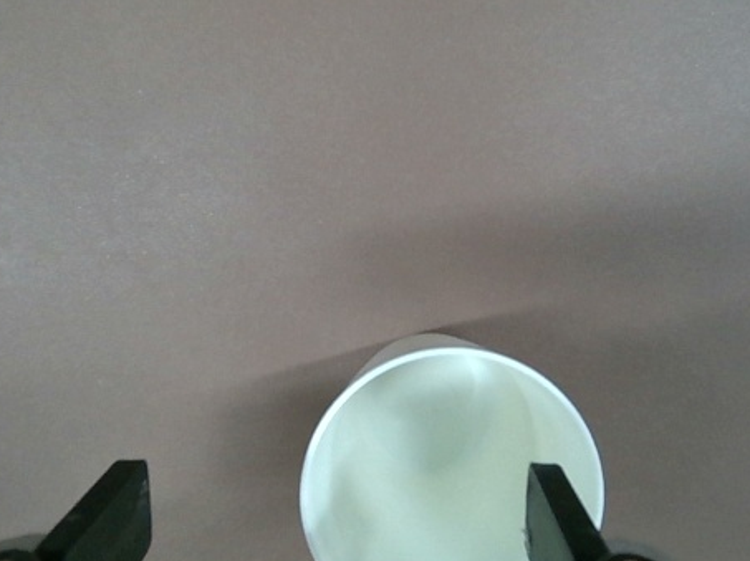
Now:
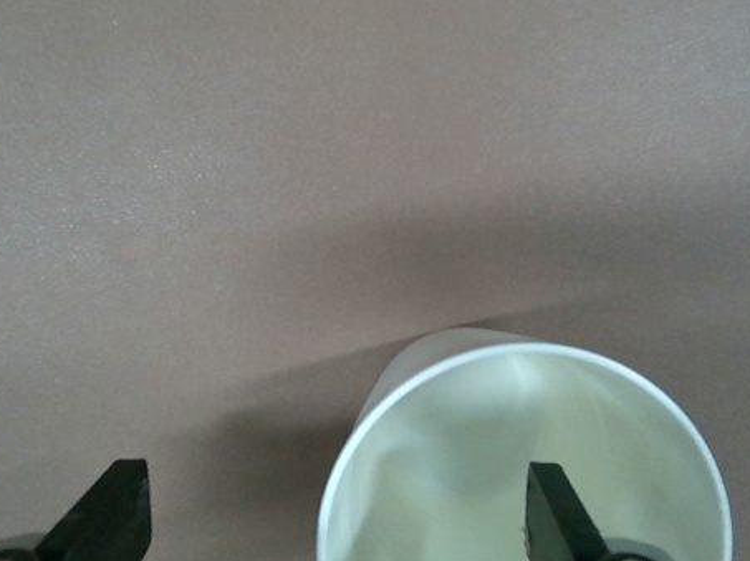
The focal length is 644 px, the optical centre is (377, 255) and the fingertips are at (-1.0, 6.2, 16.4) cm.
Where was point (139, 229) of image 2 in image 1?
[163, 257]
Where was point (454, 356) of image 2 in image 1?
[409, 354]
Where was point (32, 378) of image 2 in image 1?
[79, 380]
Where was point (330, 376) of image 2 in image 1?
[320, 375]
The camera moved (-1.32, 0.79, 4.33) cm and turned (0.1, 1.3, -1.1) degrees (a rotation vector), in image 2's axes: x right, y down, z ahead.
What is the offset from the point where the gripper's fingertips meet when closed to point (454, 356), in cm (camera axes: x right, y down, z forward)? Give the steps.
Same point in image 1: (409, 354)
Lens distortion: small
Without the rotation = (409, 354) rotated by (-0.1, -1.3, 1.1) degrees = (392, 356)
Shift in x = 392 − 454 = -62 px
Pixels from centre = 392 − 377 = 15 px
Depth = (focal length × move right − pixels from centre × move ahead) ÷ shift = (644 × (-1.32) − 15 × 4.33) ÷ (-62) = (-850.08 − 64.95) ÷ (-62) = -915.03 ÷ (-62) = 14.8 cm
Right of the camera = (x − centre x) × depth ÷ focal length = (454 − 377) × 14.8 ÷ 644 = 1.8 cm
Down from the camera = (y − centre y) × depth ÷ focal length = (356 − 255) × 14.8 ÷ 644 = 2.3 cm
From the fingertips = (right, down, depth) − fingertips = (1.8, 2.3, 14.8) − (-1.0, 6.2, 16.4) = (2.8, -3.9, -1.6) cm
Between the fingers? no
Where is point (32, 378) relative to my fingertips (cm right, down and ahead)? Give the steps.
Same point in image 1: (79, 380)
Lens distortion: small
Without the rotation = (79, 380) rotated by (-0.1, -1.3, 1.1) degrees = (59, 377)
Shift in x = 59 − 32 = 27 px
Pixels from centre = 59 − 377 = -318 px
Depth = (focal length × move right − pixels from centre × move ahead) ÷ shift = (644 × (-1.32) − (-318) × 4.33) ÷ 27 = (-850.08 − (-1376.94)) ÷ 27 = 526.86 ÷ 27 = 19.5 cm
Right of the camera = (x − centre x) × depth ÷ focal length = (32 − 377) × 19.5 ÷ 644 = -10.4 cm
Down from the camera = (y − centre y) × depth ÷ focal length = (378 − 255) × 19.5 ÷ 644 = 3.7 cm
From the fingertips = (right, down, depth) − fingertips = (-10.4, 3.7, 19.5) − (-1.0, 6.2, 16.4) = (-9.4, -2.5, 3.1) cm
Between the fingers? no
